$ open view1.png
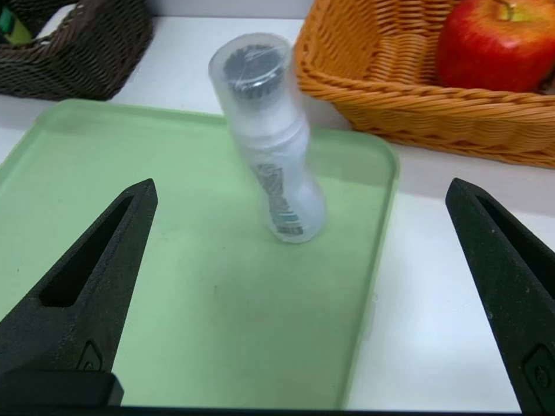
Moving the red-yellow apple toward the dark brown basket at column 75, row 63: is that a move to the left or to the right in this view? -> left
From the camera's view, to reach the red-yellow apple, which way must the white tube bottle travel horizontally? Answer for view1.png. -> right
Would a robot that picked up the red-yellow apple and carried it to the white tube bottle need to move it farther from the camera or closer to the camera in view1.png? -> closer
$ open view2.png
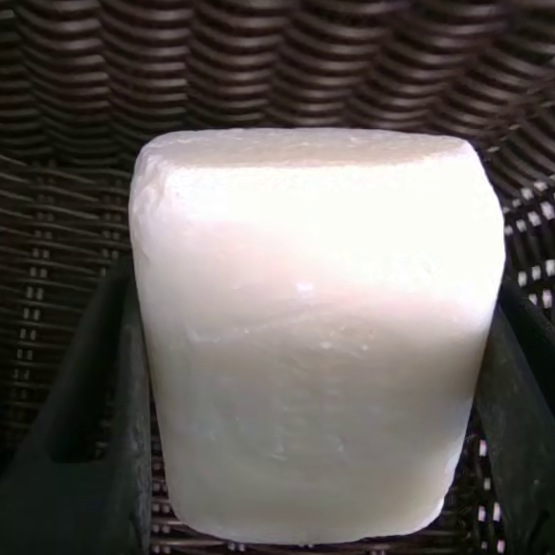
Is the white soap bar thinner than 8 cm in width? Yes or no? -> Yes.
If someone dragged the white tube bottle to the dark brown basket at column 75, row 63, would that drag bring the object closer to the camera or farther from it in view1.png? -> farther
